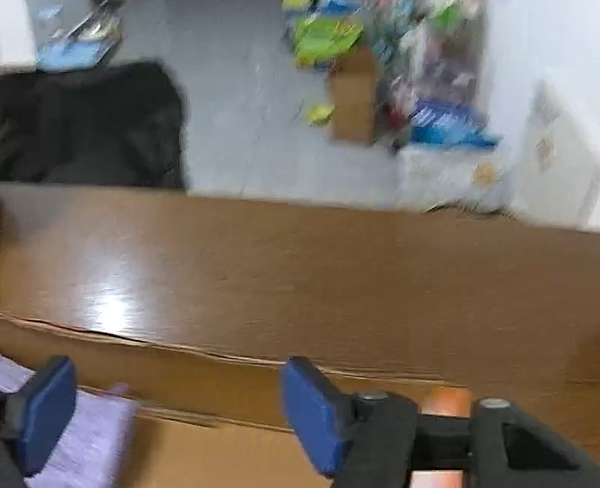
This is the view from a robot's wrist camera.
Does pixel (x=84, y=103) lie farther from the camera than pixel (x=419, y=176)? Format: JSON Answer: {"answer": false}
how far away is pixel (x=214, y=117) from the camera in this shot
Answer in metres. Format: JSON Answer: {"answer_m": 2.27}
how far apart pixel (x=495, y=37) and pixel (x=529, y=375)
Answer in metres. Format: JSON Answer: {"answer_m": 1.52}
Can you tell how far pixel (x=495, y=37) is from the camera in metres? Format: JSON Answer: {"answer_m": 1.63}
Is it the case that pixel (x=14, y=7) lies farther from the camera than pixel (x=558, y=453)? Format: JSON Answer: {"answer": true}
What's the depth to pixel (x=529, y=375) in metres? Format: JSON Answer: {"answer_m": 0.39}
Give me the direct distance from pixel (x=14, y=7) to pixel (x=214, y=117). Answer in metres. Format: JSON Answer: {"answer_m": 1.17}
